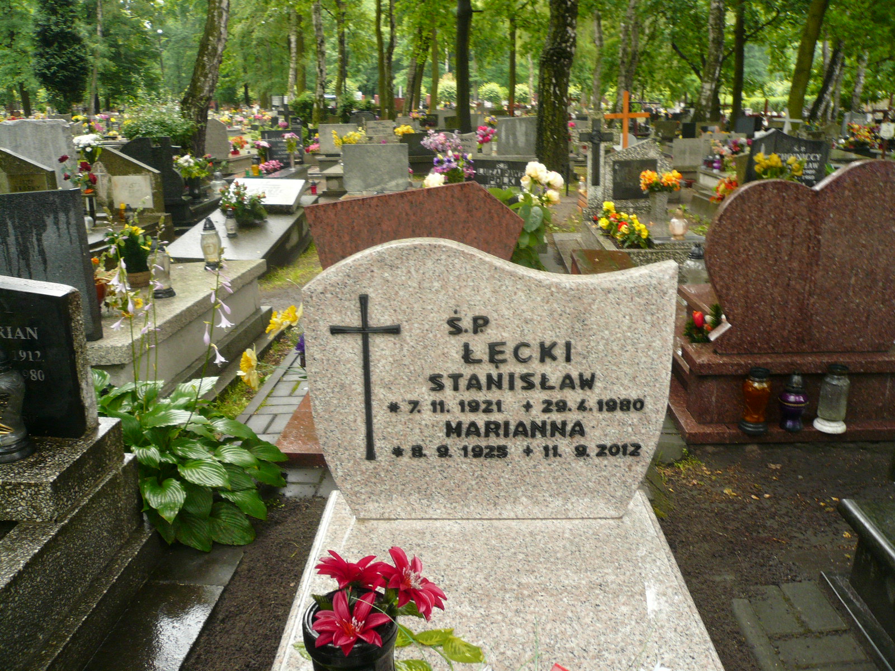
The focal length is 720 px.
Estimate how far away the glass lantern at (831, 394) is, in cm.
281.0
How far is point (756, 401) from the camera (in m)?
2.809
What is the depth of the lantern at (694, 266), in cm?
378.9
